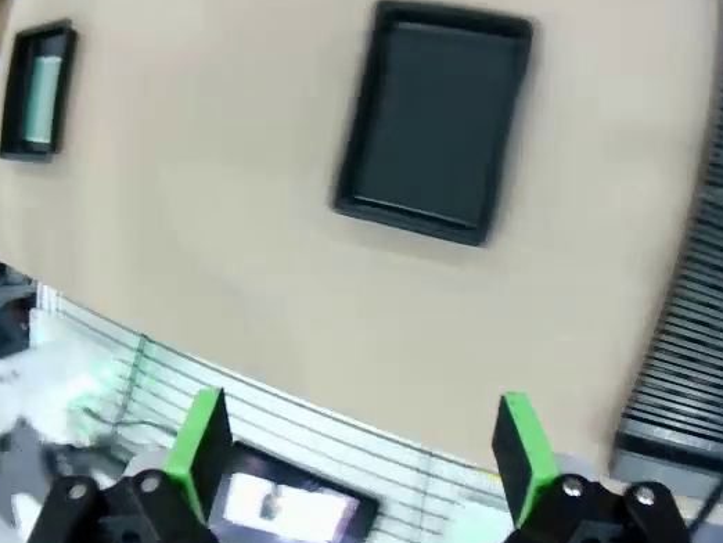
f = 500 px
the point at (327,360) depth from viewpoint: 47.5 cm
straight-line distance the point at (651,340) to the point at (481,515): 34.2 cm
deeper of the point at (166,4) and the point at (651,340): the point at (166,4)
the point at (345,517) behind the point at (506,69) (depth): 23.0 cm
depth to the point at (328,230): 45.5 cm
